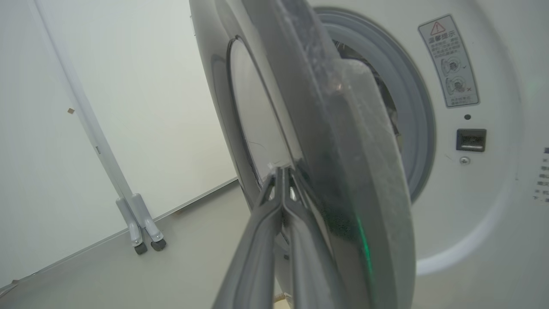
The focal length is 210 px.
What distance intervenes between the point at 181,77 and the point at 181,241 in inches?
30.07

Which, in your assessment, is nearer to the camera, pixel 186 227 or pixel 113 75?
pixel 113 75

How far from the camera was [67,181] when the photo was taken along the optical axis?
2.668 ft

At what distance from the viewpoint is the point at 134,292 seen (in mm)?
735

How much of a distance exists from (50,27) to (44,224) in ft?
2.41

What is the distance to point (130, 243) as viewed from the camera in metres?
0.96

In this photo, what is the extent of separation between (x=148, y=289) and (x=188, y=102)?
0.81 meters

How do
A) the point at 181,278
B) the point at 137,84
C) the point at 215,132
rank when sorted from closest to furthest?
the point at 181,278, the point at 137,84, the point at 215,132

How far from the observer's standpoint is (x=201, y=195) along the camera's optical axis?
1168 mm

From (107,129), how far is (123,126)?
2.40 inches

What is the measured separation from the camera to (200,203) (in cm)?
127.9

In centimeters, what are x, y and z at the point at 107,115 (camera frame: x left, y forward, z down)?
(67.9, 85.7, -22.1)

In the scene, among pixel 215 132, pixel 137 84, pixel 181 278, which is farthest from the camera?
pixel 215 132

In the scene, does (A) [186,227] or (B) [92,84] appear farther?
(A) [186,227]

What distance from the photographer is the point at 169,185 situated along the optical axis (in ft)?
3.44

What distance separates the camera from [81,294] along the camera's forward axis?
799mm

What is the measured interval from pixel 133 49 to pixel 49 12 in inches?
10.99

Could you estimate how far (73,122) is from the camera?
2.611 feet

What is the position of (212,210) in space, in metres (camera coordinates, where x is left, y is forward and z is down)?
(0.329, 1.150, 0.224)

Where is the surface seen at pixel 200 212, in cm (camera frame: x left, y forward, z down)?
(40.4, 117.2, 23.8)

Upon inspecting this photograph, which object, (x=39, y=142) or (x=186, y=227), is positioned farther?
(x=186, y=227)

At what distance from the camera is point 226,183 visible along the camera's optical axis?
1.24 meters
